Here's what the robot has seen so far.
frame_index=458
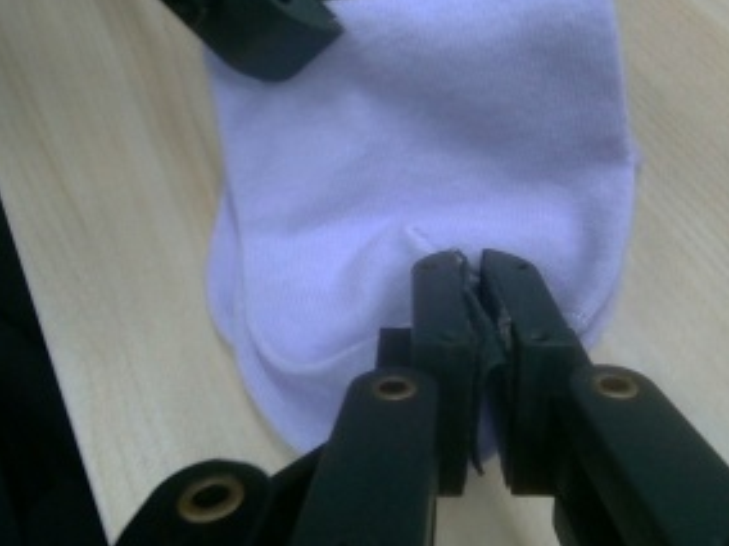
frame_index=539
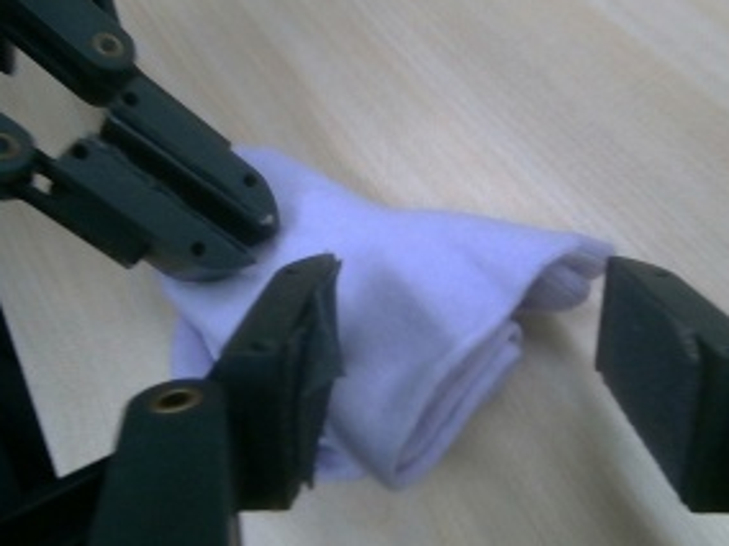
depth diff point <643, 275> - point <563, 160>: -6.0cm
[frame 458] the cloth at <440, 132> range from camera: 9.5cm
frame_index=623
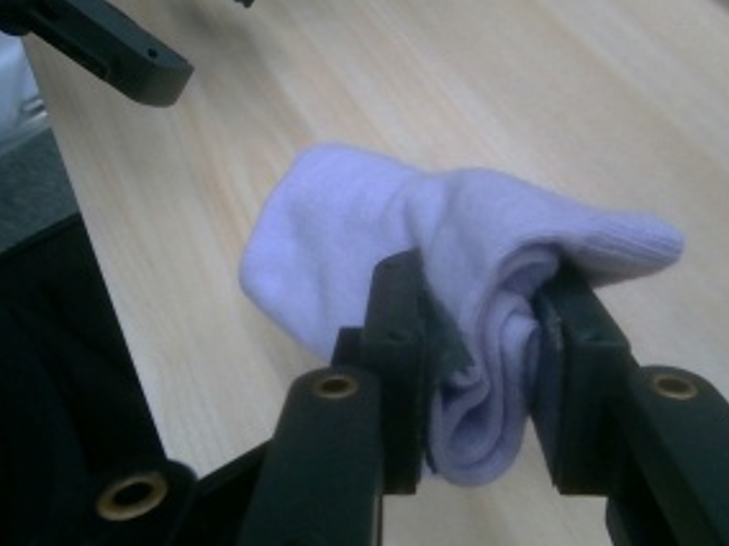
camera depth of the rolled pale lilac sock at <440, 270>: 8.8cm
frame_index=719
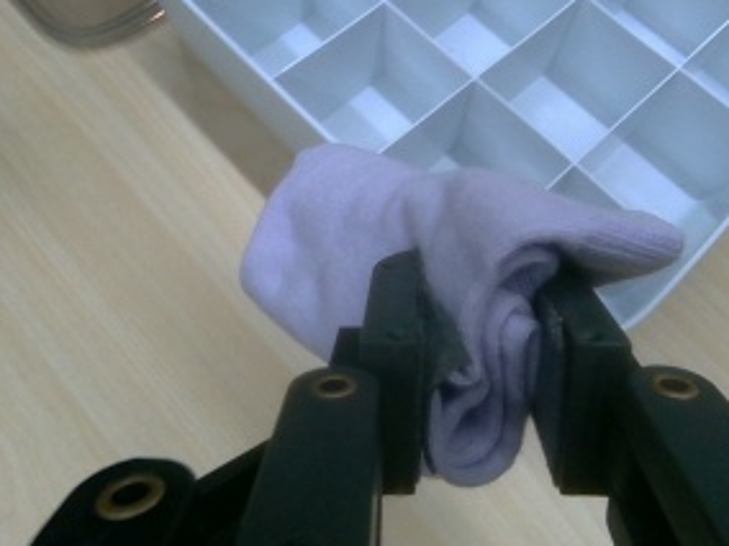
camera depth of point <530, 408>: 8.5cm
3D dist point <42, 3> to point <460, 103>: 26.2cm
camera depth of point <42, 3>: 34.3cm
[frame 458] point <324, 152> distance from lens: 10.0cm
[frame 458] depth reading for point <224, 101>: 12.1cm
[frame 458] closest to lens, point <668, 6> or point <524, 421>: Point <524, 421>
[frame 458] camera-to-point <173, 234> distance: 14.5cm
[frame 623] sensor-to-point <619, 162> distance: 17.2cm
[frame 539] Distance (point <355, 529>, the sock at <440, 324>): 6.1cm
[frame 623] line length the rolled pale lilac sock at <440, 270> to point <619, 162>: 11.6cm
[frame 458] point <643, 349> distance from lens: 11.5cm
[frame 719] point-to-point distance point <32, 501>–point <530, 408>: 25.8cm
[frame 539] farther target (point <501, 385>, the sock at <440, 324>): Point <501, 385>
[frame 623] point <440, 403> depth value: 8.2cm
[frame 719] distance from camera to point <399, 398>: 7.3cm
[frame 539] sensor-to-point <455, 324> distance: 8.9cm
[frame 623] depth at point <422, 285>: 8.6cm
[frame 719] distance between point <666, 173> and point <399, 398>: 27.9cm
